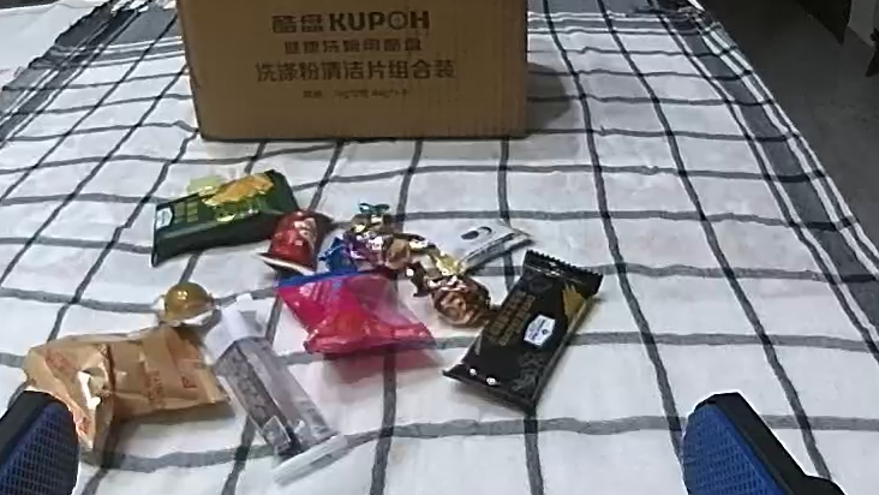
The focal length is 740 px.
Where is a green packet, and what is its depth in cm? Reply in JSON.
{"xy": [223, 209], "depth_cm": 43.0}
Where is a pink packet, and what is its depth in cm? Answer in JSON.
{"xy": [353, 314], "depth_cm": 32.9}
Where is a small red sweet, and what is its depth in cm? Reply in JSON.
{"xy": [297, 240], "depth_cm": 39.8}
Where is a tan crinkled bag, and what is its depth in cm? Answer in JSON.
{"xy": [130, 376], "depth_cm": 29.8}
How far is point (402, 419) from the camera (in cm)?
30.7
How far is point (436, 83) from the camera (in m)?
0.494
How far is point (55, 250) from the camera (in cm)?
43.4
